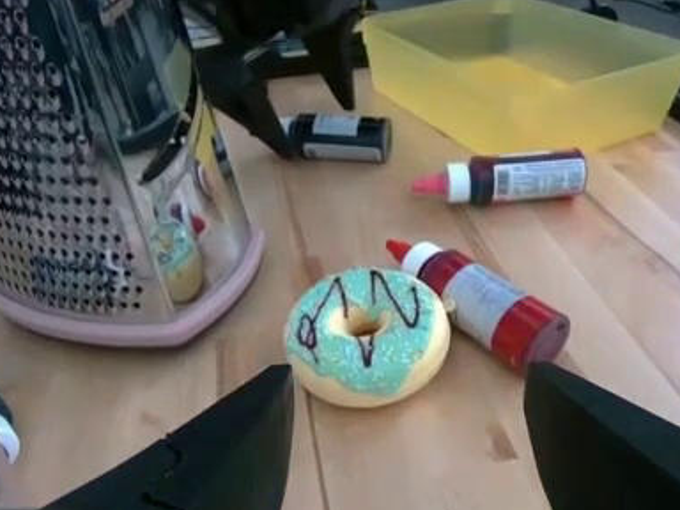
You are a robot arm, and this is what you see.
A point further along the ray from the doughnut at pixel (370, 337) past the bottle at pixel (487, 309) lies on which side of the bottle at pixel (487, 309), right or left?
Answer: right
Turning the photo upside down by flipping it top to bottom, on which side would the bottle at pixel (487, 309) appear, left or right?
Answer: right
